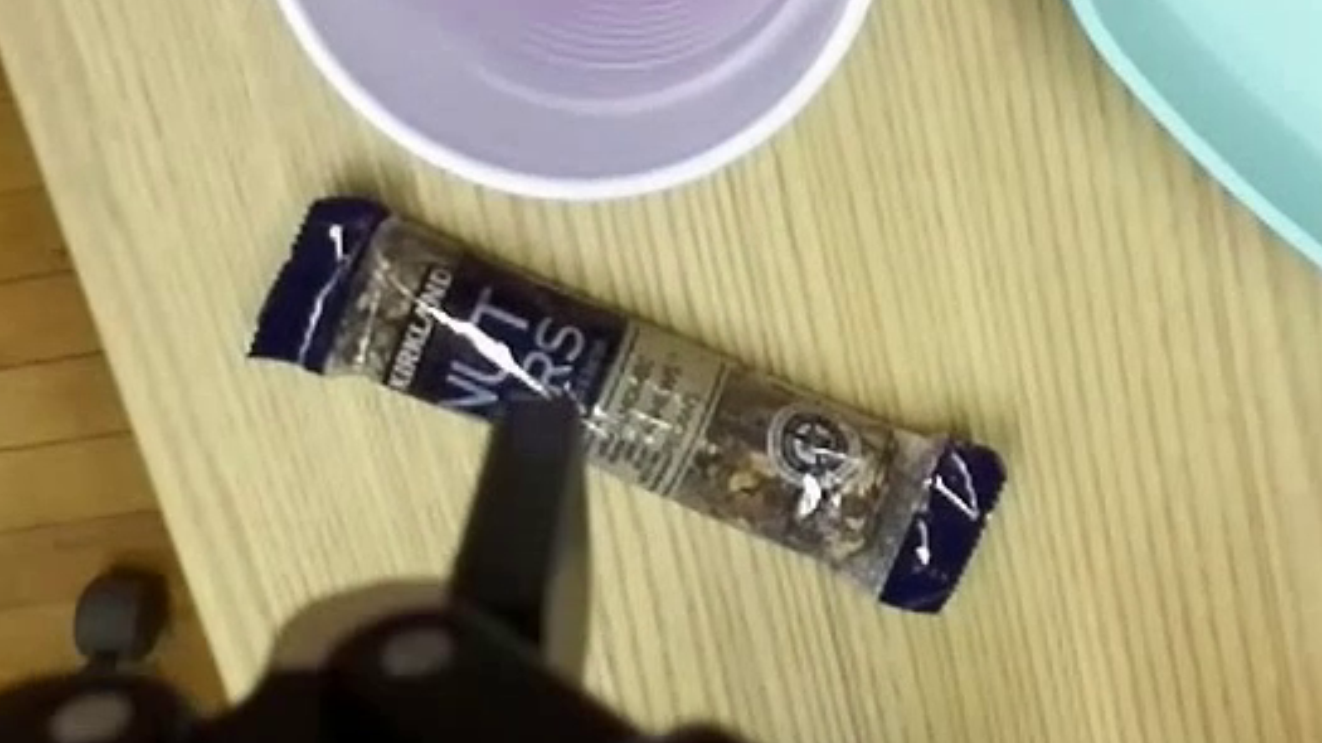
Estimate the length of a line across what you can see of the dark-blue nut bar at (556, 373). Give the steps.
True size ~ 16.6 cm
Edge pixels: (284, 265), (981, 542)
Size in pixels = sqrt((981 - 284)**2 + (542 - 265)**2) = 750 px
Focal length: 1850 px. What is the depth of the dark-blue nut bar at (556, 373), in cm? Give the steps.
Depth = focal length * true size / size in pixels = 1850 * 16.6 / 750 = 40.9 cm
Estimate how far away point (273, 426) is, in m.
0.435
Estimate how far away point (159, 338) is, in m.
0.429
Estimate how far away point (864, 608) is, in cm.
43.6
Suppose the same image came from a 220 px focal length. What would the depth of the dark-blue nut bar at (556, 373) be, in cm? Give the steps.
Depth = focal length * true size / size in pixels = 220 * 16.6 / 750 = 4.9 cm
